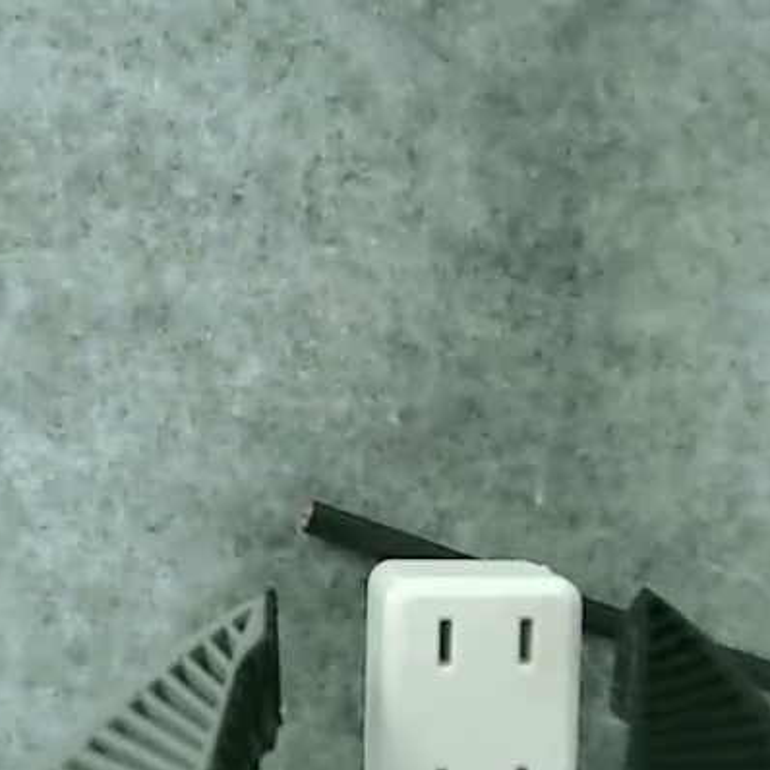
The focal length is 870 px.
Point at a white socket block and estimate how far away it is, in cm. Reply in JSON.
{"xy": [473, 724], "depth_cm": 12.6}
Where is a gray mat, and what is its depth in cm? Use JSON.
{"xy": [45, 231], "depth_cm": 14.0}
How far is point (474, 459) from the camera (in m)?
0.149
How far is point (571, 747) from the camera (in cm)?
12.8
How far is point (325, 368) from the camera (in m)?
0.146
